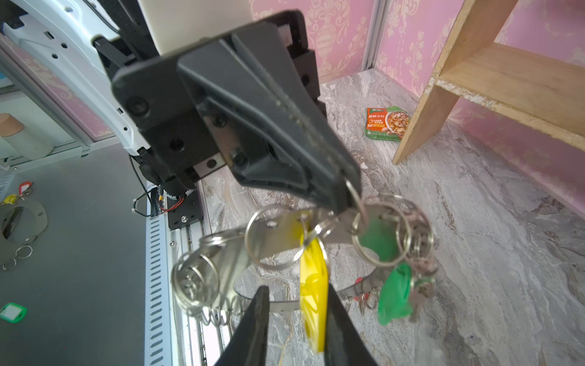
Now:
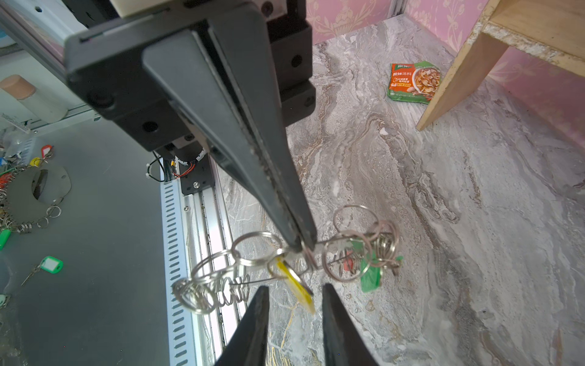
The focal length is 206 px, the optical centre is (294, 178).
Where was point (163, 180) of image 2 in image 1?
[149, 215]
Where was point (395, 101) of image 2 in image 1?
[372, 139]
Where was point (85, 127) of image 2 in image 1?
[70, 163]
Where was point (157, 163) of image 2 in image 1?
[144, 198]
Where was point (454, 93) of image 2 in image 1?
[421, 133]
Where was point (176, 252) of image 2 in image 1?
[159, 291]
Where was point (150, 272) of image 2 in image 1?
[128, 315]
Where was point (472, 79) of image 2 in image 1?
[435, 121]
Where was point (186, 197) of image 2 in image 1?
[172, 231]
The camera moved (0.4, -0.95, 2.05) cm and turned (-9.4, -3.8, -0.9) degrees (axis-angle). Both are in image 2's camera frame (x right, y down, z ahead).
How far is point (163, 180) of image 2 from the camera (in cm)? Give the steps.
Same point in image 1: (149, 215)
Lens distortion: small
With the camera's turn undone = (149, 215) rotated by (9.4, 3.8, 0.9) degrees = (170, 178)
Disparity in x = 170 - 163 = 7 px, too small to triangulate
Depth by eye ~ 47.1 cm
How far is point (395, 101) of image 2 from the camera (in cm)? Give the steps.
Same point in image 1: (372, 139)
Lens distortion: small
With the camera's turn undone = (372, 139) rotated by (9.4, 3.8, 0.9) degrees = (393, 102)
Disparity in x = 393 - 395 = -2 px, too small to triangulate
Depth by eye ~ 51.8 cm
